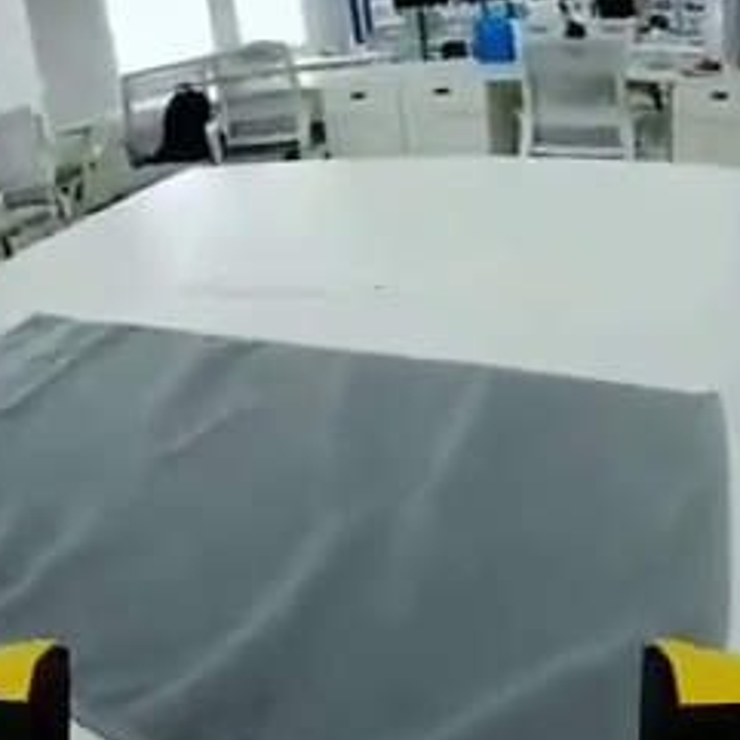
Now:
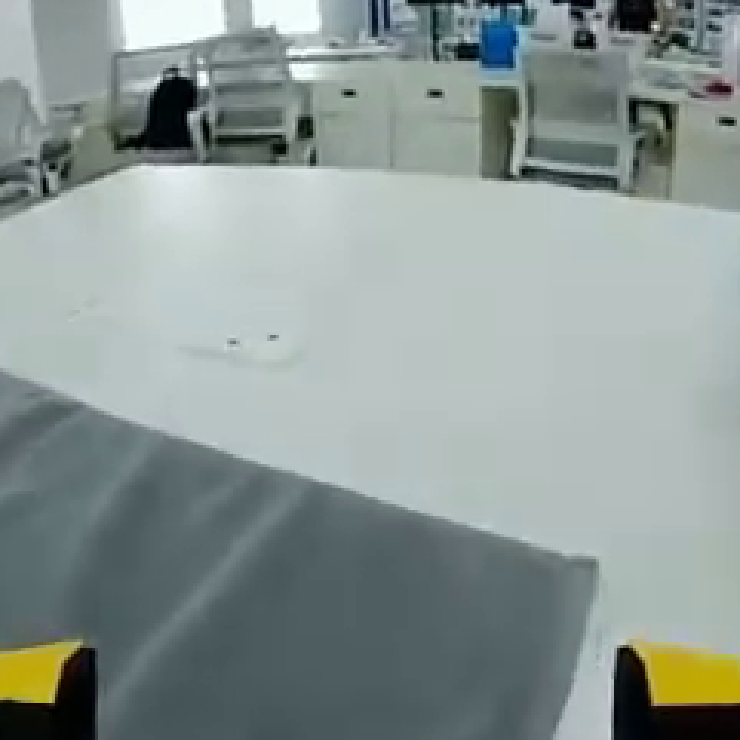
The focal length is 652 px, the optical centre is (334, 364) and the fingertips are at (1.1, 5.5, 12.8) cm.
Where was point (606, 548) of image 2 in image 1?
[717, 390]
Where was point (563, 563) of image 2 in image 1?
[695, 398]
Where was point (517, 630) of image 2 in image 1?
[678, 443]
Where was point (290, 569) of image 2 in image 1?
[503, 423]
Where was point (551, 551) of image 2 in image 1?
[683, 392]
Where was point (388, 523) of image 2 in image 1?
[559, 386]
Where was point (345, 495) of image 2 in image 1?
[521, 373]
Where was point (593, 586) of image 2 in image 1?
[722, 410]
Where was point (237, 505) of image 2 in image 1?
[445, 388]
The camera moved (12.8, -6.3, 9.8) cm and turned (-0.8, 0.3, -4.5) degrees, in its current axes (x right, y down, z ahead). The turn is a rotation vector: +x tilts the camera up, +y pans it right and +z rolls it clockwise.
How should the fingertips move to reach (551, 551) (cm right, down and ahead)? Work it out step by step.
Match in image 1: (683, 392)
Lens distortion: significant, but it mostly cancels in the depth
Without the rotation = (683, 392) rotated by (0.8, -0.3, 4.5) degrees = (675, 410)
Parallax in y = 410 - 551 = -141 px
Pixels from centre = 410 - 364 = 46 px
Depth = (focal length × move down - pixels from centre × move ahead) / parallax = (652 × (-6.3) - 46 × 9.8) / (-141) = (-4107.6 - 450.8) / (-141) = -4558.4 / (-141) = 32.3 cm
Right of the camera ≈ 11.5 cm
Down from the camera ≈ 9.9 cm
Offset = (right, down, depth) - fingertips = (11.5, 9.9, 32.3) - (1.1, 5.5, 12.8) = (10.4, 4.4, 19.5) cm
Between the fingers? no
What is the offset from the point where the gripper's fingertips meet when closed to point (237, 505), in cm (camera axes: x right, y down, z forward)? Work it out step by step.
Match in image 1: (445, 388)
Lens distortion: small
Without the rotation = (445, 388) rotated by (0.8, -0.3, 4.5) degrees = (440, 387)
Parallax in x = 440 - 237 = 203 px
Pixels from centre = 440 - 334 = 106 px
Depth = (focal length × move right - pixels from centre × move ahead) / parallax = (652 × 12.8 - 106 × 9.8) / 203 = (8345.6 - 1038.8) / 203 = 7306.8 / 203 = 36.0 cm
Right of the camera ≈ -5.5 cm
Down from the camera ≈ 7.9 cm
Offset = (right, down, depth) - fingertips = (-5.5, 7.9, 36.0) - (1.1, 5.5, 12.8) = (-6.6, 2.4, 23.2) cm
Between the fingers? no
